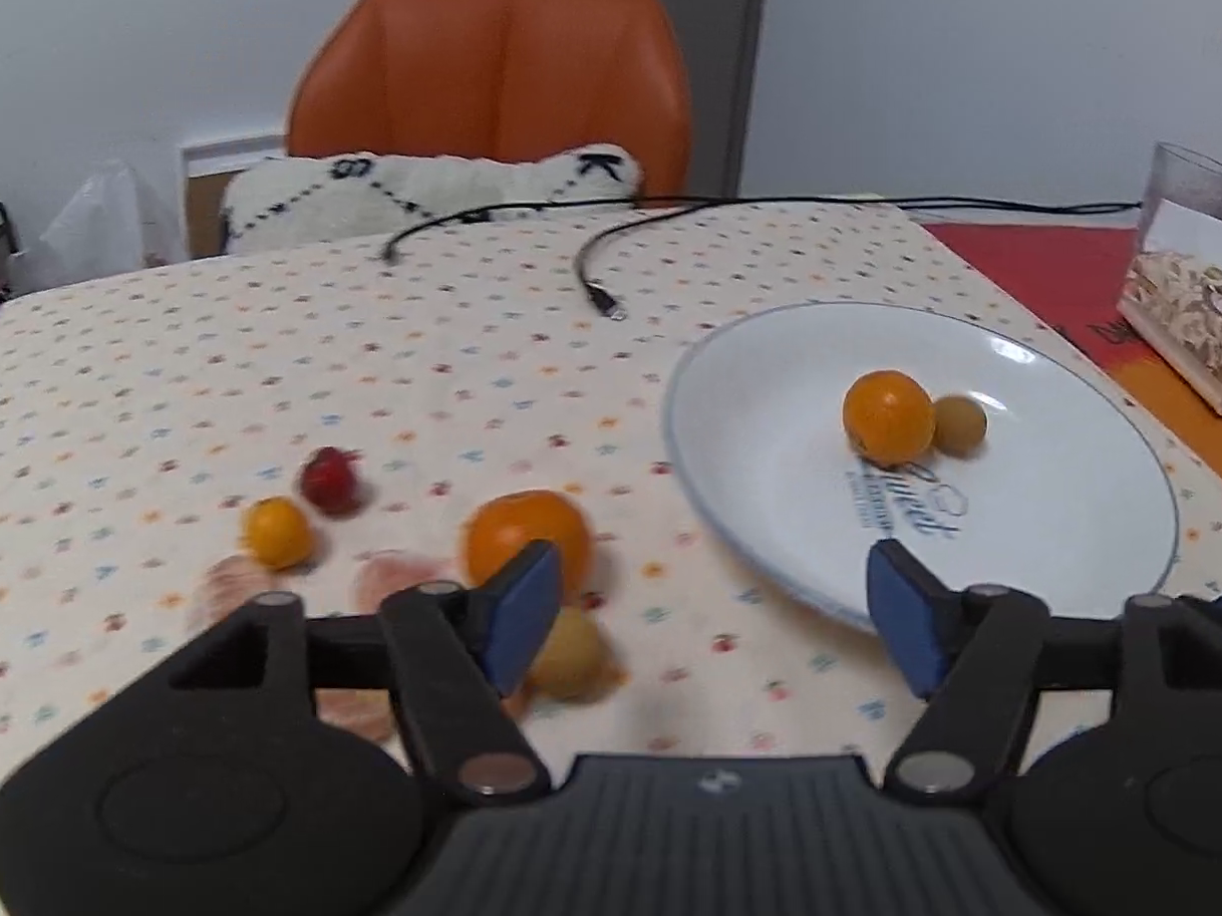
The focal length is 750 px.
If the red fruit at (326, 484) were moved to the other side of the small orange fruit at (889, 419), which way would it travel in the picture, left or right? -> right
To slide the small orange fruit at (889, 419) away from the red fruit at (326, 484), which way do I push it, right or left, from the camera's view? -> right
